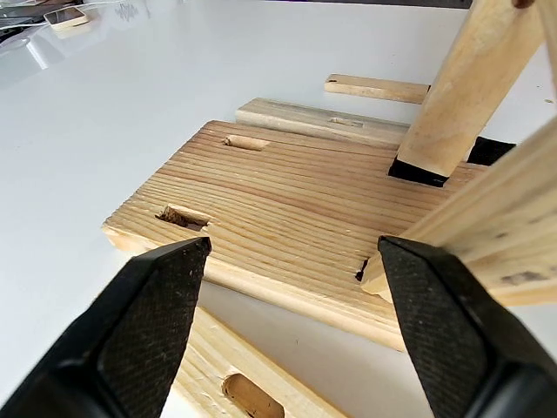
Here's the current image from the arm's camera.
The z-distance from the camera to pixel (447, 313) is 6 cm.
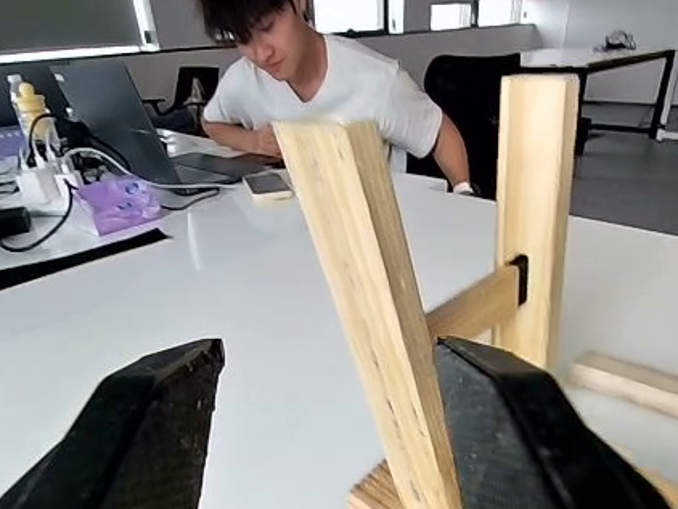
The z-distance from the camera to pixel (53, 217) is 85 cm.
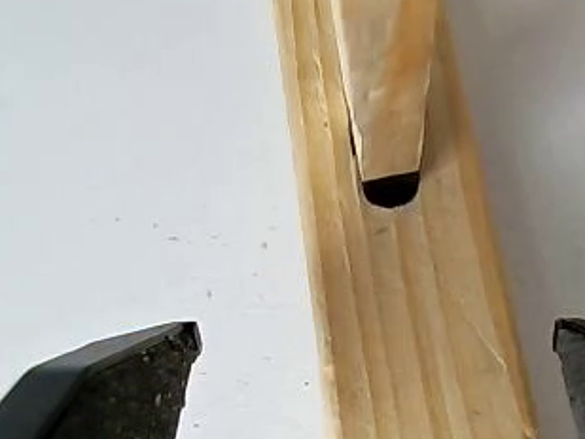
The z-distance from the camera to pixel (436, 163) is 13 cm.
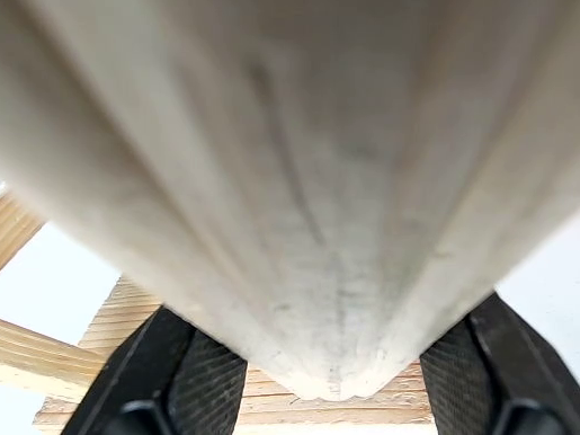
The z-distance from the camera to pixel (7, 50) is 3 cm.
